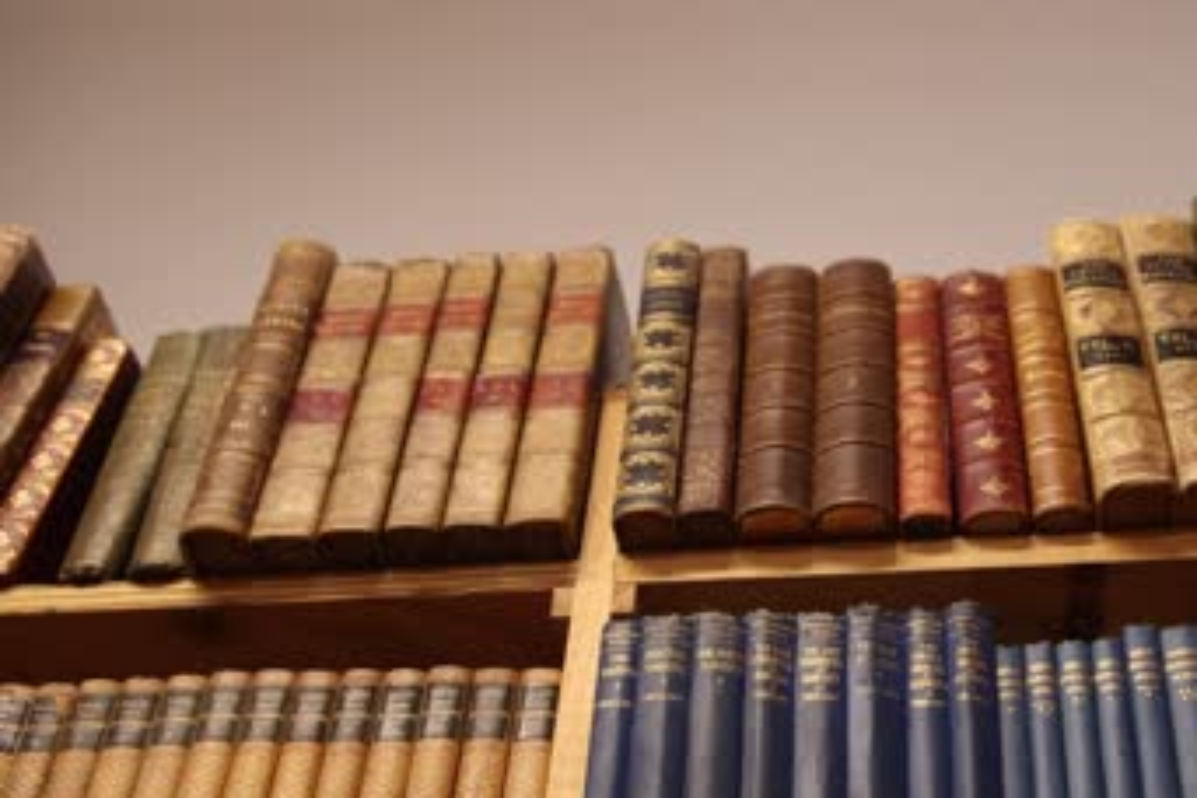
measured depth of the tan leather book at <253, 407> = 5 feet.
